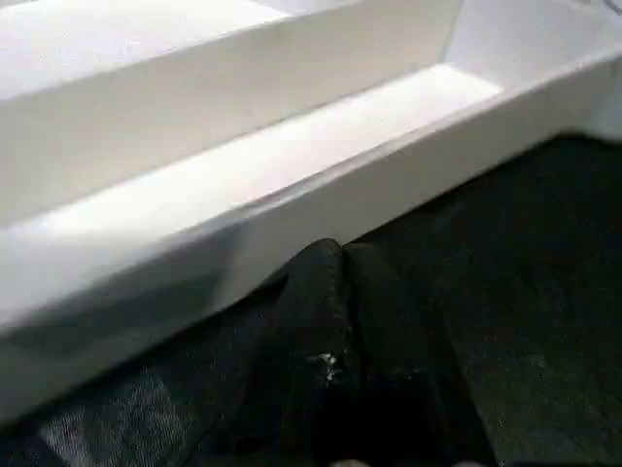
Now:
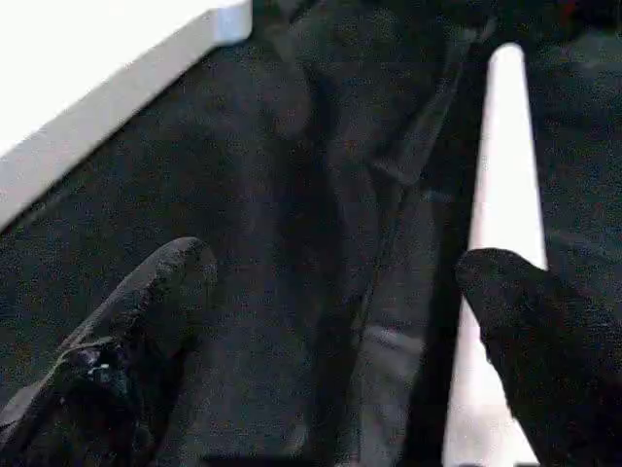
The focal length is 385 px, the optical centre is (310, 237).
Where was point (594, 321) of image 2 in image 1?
on the gripper
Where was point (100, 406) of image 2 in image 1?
on the gripper
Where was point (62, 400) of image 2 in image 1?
on the gripper
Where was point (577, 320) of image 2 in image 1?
on the gripper
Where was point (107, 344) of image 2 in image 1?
on the gripper
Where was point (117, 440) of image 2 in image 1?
on the gripper
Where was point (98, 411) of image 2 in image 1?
on the gripper
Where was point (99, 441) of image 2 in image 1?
on the gripper
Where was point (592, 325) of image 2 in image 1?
on the gripper
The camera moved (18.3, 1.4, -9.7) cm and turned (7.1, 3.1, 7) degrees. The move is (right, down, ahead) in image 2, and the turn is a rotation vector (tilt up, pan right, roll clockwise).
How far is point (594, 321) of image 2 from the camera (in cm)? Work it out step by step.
Same point in image 1: it moves with the camera, so can't triangulate
Depth ≈ 6.4 cm
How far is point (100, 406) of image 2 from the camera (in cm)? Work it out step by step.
Same point in image 1: it moves with the camera, so can't triangulate
Depth ≈ 6.0 cm
